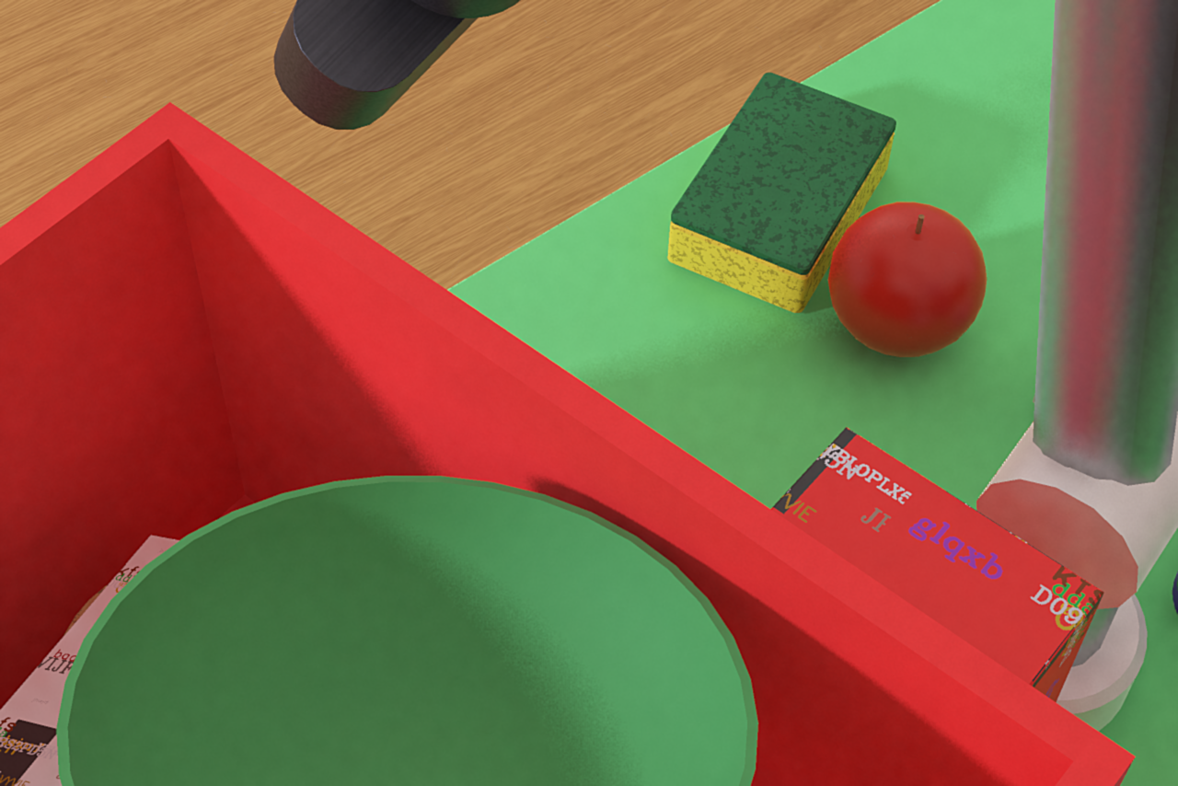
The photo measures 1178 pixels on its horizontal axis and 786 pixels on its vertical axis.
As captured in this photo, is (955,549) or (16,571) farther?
(16,571)

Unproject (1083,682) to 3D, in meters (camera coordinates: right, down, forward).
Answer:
(0.189, 0.111, 0.772)

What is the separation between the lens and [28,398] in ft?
2.282

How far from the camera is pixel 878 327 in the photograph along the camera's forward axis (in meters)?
0.871

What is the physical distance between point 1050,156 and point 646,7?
137.0 centimetres

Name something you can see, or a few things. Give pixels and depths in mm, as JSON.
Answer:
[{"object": "sponge", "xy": [780, 191], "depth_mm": 920}]

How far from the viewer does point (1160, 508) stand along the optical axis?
68.3 cm

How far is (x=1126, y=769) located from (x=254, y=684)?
25.8 centimetres

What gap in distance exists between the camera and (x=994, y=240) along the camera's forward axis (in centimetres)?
95.0

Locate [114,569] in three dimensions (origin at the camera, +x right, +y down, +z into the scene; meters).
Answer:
(-0.189, 0.070, 0.802)

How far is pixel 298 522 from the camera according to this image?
629 millimetres

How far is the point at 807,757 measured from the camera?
0.655 meters

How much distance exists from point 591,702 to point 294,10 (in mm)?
250

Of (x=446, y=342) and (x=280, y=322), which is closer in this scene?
(x=446, y=342)

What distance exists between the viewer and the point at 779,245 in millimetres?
901

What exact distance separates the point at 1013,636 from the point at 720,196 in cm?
35.1

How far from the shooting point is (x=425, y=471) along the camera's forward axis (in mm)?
713

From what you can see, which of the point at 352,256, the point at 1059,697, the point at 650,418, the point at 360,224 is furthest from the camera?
the point at 360,224
